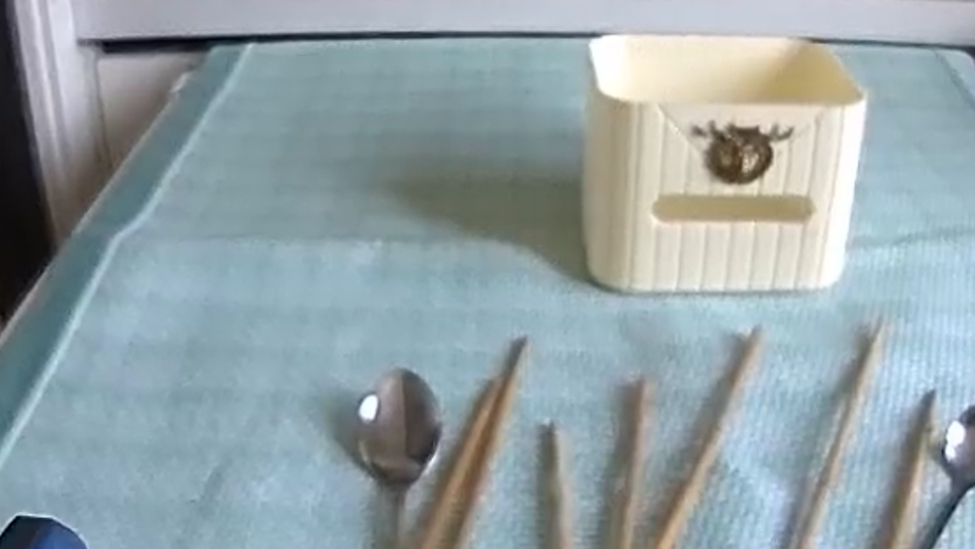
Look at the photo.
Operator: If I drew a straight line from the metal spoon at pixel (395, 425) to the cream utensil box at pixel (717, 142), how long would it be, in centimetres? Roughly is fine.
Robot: The distance is about 24 centimetres.
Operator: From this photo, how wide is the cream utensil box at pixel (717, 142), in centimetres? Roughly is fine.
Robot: Around 16 centimetres, I'd say.
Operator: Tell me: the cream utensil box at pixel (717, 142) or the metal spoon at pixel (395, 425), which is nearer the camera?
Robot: The metal spoon, I think.
